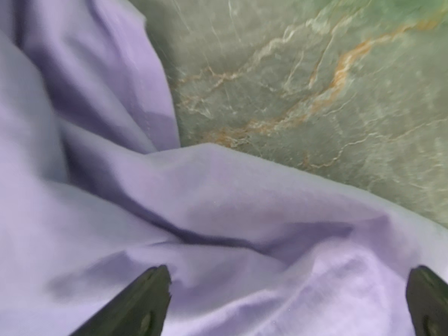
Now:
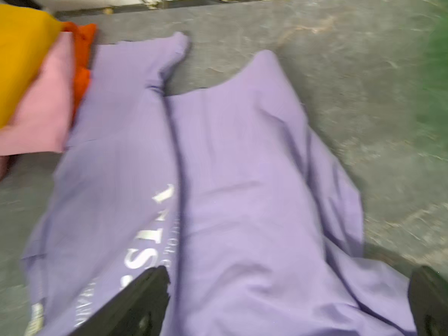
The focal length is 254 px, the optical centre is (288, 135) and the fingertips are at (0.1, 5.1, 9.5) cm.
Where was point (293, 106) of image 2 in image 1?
out of view
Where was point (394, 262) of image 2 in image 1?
[239, 143]
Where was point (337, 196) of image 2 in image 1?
[103, 39]
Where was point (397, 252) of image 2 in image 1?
[240, 122]
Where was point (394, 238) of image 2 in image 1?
[233, 100]
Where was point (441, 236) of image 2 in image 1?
[306, 77]
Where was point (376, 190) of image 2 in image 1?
[190, 19]
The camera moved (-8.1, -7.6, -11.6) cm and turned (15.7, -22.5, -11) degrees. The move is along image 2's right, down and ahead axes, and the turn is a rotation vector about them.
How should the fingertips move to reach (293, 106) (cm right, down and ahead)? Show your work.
In image 1: out of view, so can't triangulate
Estimated depth ≈ 30.7 cm
Right of the camera ≈ 0.6 cm
Down from the camera ≈ -3.3 cm
Offset = (right, down, depth) − fingertips = (0.6, -3.3, 30.7) − (0.1, 5.1, 9.5) = (0.5, -8.4, 21.2) cm
Between the fingers? no
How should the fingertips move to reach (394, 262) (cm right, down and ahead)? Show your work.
In image 1: (239, 143)
Lens distortion: small
Corrected for the turn = (239, 143) rotated by (-15.7, 22.5, 11) degrees = (332, 215)
Disparity in x = 332 − 394 = -62 px
Pixels from centre = 332 − 288 = 44 px
Depth = (focal length × move right − pixels from centre × move ahead) / disparity = (254 × (-8.1) − 44 × (-11.6)) / (-62) = (-2057.4 − (-510.4)) / (-62) = -1547 / (-62) = 25.0 cm
Right of the camera ≈ 10.5 cm
Down from the camera ≈ 11.7 cm
Offset = (right, down, depth) − fingertips = (10.5, 11.7, 25.0) − (0.1, 5.1, 9.5) = (10.4, 6.6, 15.5) cm
Between the fingers? no
